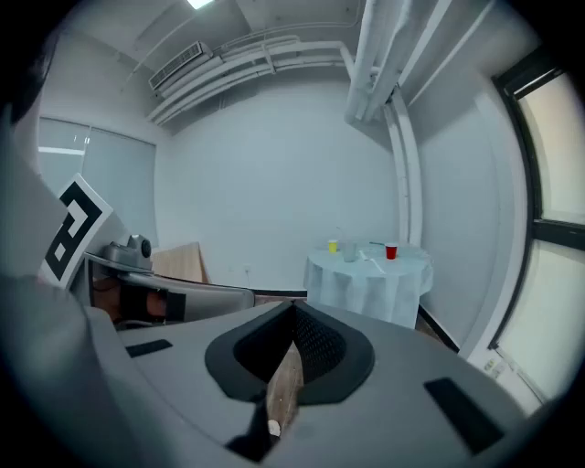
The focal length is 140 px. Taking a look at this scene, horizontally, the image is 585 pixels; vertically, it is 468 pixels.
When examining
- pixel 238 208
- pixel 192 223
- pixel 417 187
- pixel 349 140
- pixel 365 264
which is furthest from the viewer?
pixel 192 223

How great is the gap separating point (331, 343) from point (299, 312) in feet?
0.114

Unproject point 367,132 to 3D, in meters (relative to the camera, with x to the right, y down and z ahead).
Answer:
(0.806, -1.094, 1.188)

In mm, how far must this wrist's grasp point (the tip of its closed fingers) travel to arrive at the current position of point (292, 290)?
1619

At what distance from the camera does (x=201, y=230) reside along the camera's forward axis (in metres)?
1.736

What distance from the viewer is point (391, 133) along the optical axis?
2.964 feet

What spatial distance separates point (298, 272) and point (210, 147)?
79.24 inches

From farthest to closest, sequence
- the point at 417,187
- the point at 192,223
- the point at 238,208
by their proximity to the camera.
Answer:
1. the point at 192,223
2. the point at 238,208
3. the point at 417,187

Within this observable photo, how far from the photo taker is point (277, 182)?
57.09 inches

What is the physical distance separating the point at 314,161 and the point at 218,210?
4.300 ft

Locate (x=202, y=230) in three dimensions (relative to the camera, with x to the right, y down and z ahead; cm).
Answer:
(-126.3, -3.8, 173.2)

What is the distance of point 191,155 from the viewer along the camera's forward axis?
1.628 meters

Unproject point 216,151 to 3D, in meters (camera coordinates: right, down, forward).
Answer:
(-1.019, -1.092, 1.541)

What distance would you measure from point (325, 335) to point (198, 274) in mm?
2099

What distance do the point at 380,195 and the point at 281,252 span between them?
1234 millimetres

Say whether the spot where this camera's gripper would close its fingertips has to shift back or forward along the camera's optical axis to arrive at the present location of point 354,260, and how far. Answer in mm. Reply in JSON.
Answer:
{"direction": "forward", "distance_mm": 594}

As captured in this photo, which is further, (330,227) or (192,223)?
(192,223)

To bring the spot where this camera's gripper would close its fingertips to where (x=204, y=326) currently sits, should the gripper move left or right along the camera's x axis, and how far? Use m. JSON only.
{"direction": "left", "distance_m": 0.041}

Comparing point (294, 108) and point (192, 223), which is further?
point (192, 223)

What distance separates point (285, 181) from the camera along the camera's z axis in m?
1.434

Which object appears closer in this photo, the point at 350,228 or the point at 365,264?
the point at 365,264

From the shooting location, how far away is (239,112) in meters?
1.408

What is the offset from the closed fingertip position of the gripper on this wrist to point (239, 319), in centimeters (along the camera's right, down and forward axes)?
(-2.6, -0.1, -3.4)

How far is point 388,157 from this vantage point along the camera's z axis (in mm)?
1187

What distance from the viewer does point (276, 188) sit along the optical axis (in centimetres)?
146.1

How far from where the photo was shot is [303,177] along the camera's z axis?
54.85 inches

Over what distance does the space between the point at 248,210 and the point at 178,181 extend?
138.9 centimetres
